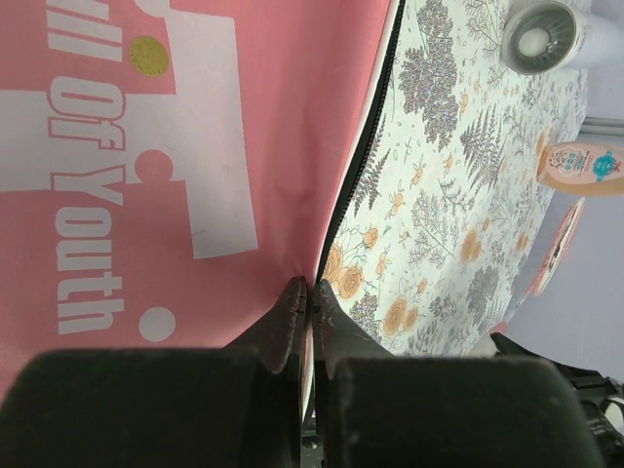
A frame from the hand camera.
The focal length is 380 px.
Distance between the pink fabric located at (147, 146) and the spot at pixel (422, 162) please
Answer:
26 cm
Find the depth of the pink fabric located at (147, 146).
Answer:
13 cm
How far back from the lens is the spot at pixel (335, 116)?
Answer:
14 cm
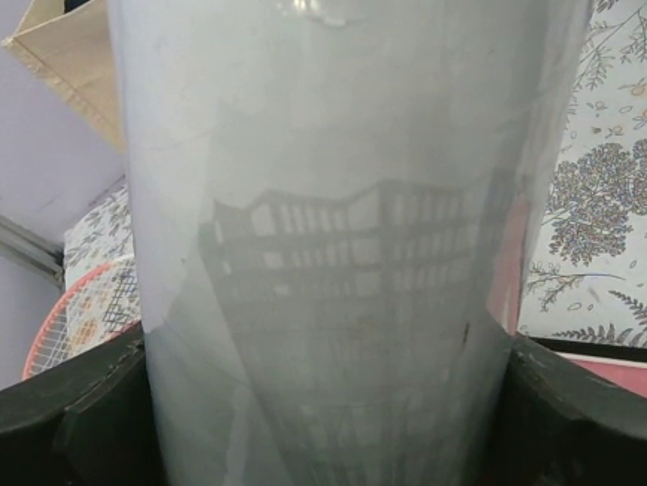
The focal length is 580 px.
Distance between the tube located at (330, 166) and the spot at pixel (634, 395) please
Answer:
6 cm
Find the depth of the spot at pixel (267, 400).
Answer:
8 cm
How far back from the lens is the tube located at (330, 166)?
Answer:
6 cm
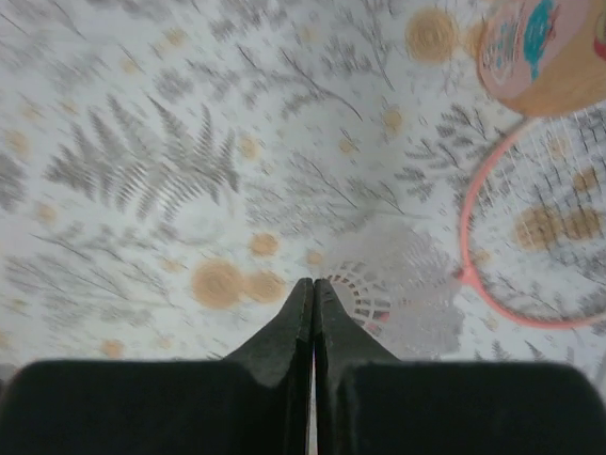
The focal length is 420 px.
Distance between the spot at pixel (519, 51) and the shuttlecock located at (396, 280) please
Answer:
20 cm
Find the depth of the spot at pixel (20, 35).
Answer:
32 cm
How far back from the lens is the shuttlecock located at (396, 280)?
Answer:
37 cm
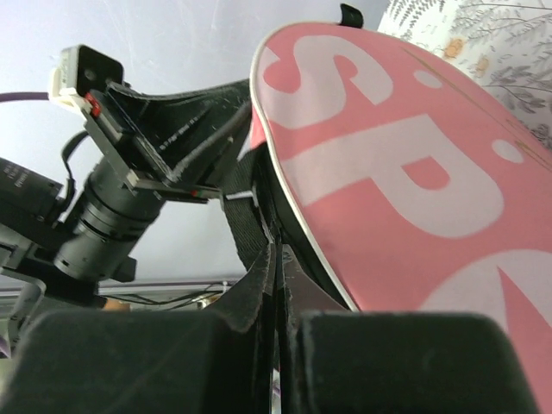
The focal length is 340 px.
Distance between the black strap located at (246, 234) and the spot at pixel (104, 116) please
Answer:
14 cm
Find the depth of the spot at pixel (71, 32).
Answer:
43 cm
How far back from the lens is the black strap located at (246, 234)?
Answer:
18 cm
